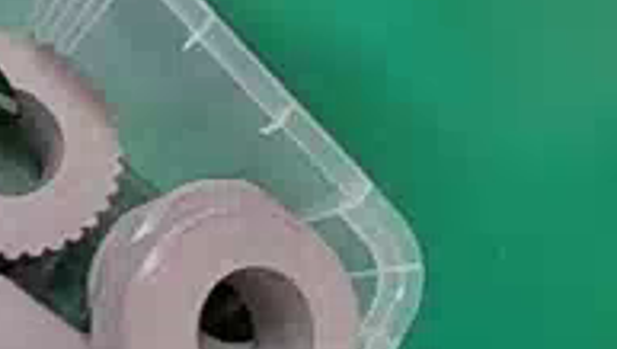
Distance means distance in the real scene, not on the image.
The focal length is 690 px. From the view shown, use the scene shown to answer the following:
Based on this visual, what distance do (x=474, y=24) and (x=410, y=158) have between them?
0.143 meters

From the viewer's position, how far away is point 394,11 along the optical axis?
54.7cm

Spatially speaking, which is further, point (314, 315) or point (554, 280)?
point (554, 280)

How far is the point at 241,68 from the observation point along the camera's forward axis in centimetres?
28.9

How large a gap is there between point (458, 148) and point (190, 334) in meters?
0.361

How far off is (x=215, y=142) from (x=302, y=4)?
0.209 metres

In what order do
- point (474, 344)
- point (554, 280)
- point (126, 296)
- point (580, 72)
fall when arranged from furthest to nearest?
point (580, 72) > point (554, 280) > point (474, 344) > point (126, 296)

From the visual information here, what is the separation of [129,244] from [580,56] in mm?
520

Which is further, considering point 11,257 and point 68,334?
point 11,257

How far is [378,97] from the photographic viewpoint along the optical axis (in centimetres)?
52.1

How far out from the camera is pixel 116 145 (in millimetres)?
340

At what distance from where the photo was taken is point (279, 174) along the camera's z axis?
1.049 ft

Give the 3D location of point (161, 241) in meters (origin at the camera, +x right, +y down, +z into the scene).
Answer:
(-0.051, 0.023, 0.238)

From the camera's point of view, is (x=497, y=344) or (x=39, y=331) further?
(x=497, y=344)

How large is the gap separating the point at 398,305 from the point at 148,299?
12.1 centimetres

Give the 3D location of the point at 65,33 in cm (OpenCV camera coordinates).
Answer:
(-11.1, -6.4, 32.5)

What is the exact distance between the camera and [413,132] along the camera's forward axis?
0.530 meters

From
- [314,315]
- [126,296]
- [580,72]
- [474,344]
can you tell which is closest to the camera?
[126,296]

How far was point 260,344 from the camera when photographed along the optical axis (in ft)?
0.965

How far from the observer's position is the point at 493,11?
0.606m

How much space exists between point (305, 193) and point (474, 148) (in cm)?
27.7

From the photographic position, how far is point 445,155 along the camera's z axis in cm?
54.2

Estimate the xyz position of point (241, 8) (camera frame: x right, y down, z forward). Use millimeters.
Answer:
(-45, -110, 479)
